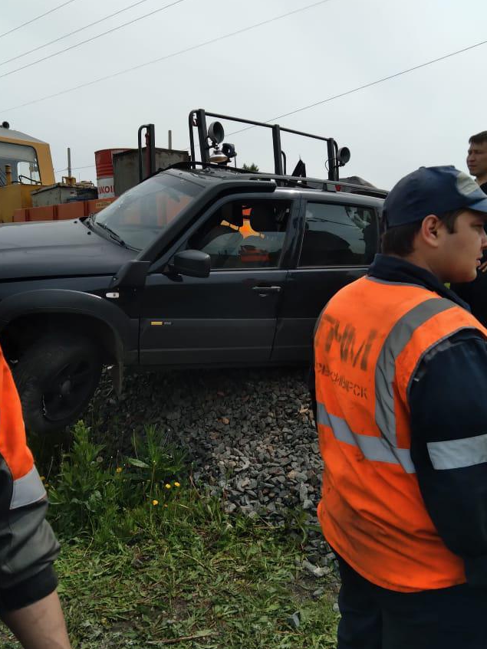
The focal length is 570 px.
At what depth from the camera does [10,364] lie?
4.05 meters

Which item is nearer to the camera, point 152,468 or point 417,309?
point 417,309

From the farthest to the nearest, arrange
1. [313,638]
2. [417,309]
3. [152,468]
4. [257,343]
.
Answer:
[257,343] → [152,468] → [313,638] → [417,309]

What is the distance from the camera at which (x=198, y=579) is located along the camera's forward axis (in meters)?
3.09

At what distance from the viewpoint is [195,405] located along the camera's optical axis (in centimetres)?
468

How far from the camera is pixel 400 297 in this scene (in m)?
1.55

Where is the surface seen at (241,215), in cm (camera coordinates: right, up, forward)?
(-1, 86, 456)

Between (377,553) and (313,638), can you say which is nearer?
(377,553)

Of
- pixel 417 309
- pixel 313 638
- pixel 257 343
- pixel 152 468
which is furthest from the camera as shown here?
pixel 257 343

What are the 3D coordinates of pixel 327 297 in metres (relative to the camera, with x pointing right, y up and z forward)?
(0.69, 0.22, 4.78)

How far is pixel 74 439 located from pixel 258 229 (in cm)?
217

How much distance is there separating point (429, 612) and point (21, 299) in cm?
322

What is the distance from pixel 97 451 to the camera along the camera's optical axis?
12.7ft

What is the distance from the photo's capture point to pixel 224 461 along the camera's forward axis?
412 centimetres

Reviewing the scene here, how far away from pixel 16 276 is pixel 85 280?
464mm

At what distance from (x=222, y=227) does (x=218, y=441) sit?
5.43 feet

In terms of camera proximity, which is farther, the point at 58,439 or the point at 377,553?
the point at 58,439

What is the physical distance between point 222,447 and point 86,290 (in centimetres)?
151

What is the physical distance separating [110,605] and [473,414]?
2.30m

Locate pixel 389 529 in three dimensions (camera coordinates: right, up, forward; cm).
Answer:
(39, -54, 153)

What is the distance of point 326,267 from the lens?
4.80 meters

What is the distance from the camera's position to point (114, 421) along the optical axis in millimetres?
4721

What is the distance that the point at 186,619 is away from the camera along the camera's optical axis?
9.18ft
